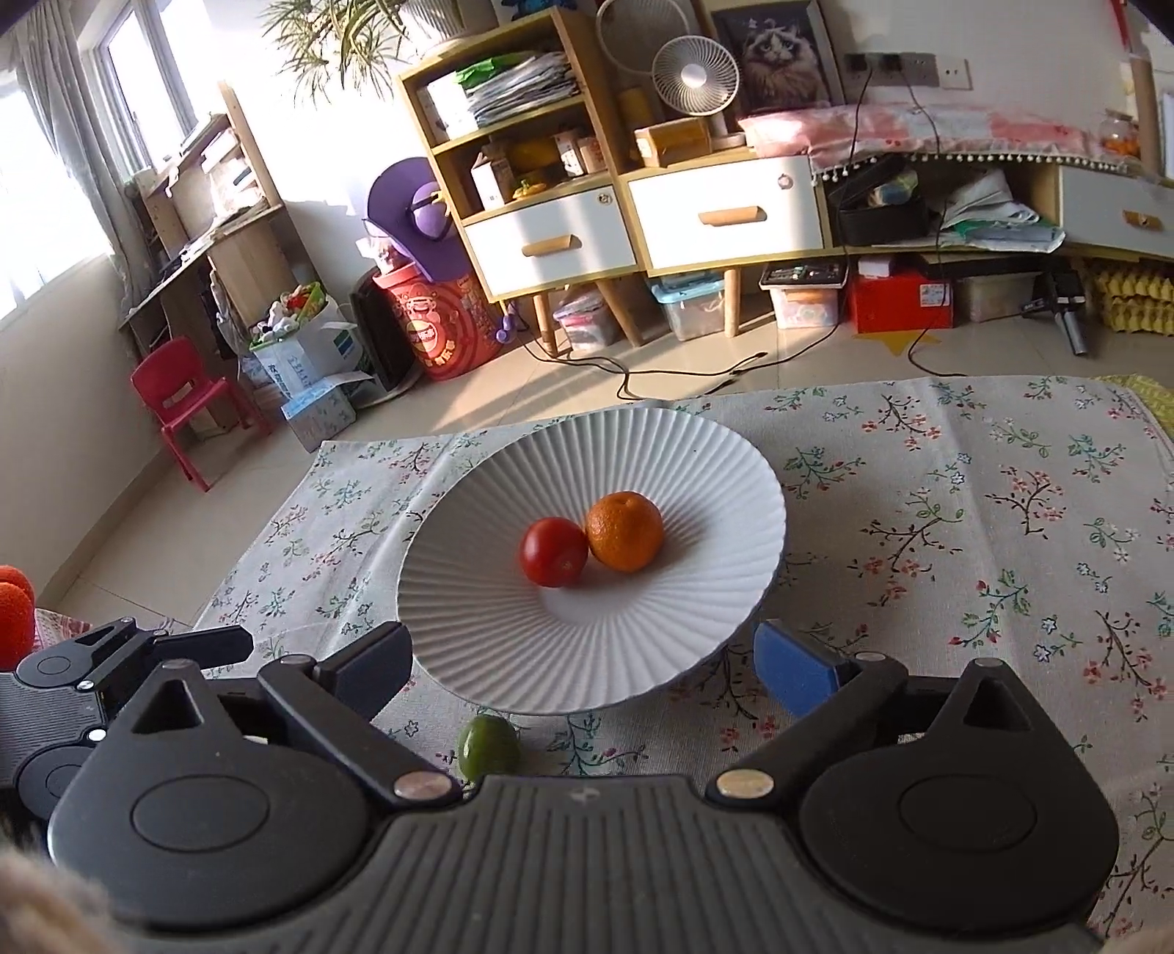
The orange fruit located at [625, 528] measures 39 mm across.
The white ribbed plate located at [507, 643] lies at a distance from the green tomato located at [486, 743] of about 53 mm.
